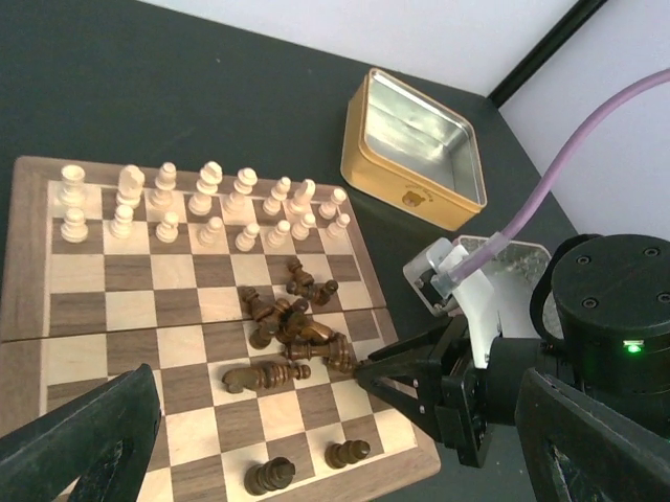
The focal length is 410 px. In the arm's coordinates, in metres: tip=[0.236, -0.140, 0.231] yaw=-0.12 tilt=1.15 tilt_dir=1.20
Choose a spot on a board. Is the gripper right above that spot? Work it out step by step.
Board: at (119, 305)
Spot straight below the gripper: (176, 488)
Error right in the image ≈ -0.063 m
Error up in the image ≈ 0.104 m
Image right, in the arm's axes = (cos(yaw), sin(yaw)) = (cos(-0.12), sin(-0.12)) = (0.993, -0.120)
Image up, in the arm's axes = (-sin(yaw), cos(yaw)) = (0.120, 0.993)
Move = error right · image right + error up · image up = -0.063 · (0.993, -0.120) + 0.104 · (0.120, 0.993) = (-0.050, 0.111) m
Target = tip + move = (0.236, -0.140) + (-0.050, 0.111) = (0.186, -0.029) m
Length of the move = √((-0.050)² + 0.111²) = 0.122 m
Lined up (within 0.02 m)? 0.122 ≥ 0.02, so no
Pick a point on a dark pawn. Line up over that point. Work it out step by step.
Dark pawn: at (340, 455)
Spot straight below the gripper: (176, 488)
Error right in the image ≈ 0.100 m
Error up in the image ≈ 0.025 m
Image right, in the arm's axes = (cos(yaw), sin(yaw)) = (cos(-0.12), sin(-0.12)) = (0.993, -0.120)
Image up, in the arm's axes = (-sin(yaw), cos(yaw)) = (0.120, 0.993)
Move = error right · image right + error up · image up = 0.100 · (0.993, -0.120) + 0.025 · (0.120, 0.993) = (0.102, 0.013) m
Target = tip + move = (0.236, -0.140) + (0.102, 0.013) = (0.338, -0.127) m
Length of the move = √(0.102² + 0.013²) = 0.103 m
Lined up before the move (within 0.02 m)? 0.103 ≥ 0.02, so no
